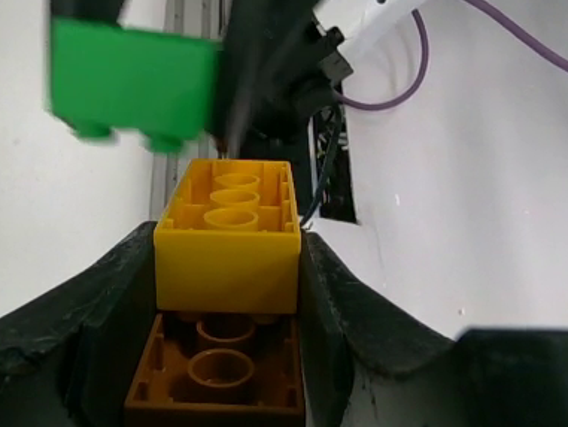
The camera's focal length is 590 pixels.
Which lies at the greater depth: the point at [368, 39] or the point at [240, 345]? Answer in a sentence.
Comparing how far the point at [368, 39] and the point at [240, 345] are from the camera, the farther is the point at [368, 39].
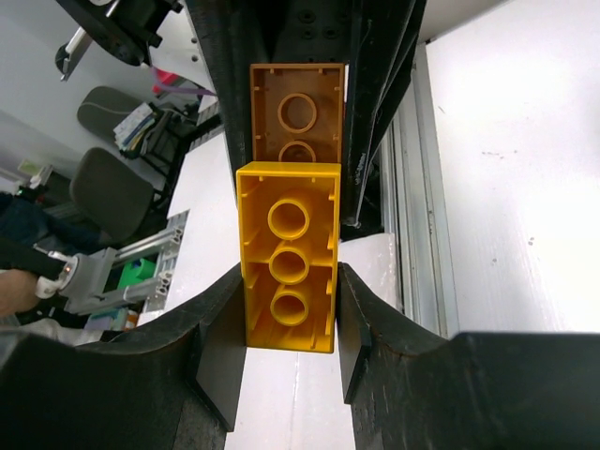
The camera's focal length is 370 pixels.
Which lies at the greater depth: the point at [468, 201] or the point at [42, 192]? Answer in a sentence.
Comparing how far the point at [468, 201] and the point at [42, 192] are from the camera, the farther is the point at [42, 192].
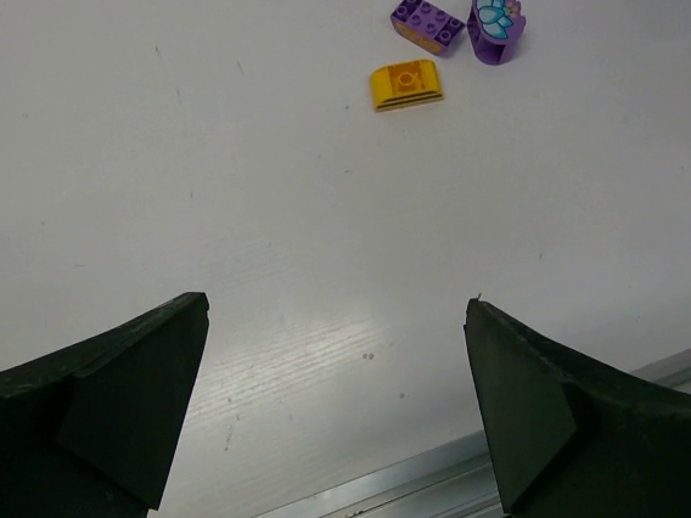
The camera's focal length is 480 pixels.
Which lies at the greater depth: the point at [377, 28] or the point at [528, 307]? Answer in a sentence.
Comparing how far the point at [377, 28] and the point at [528, 307] are from the camera, the farther is the point at [377, 28].
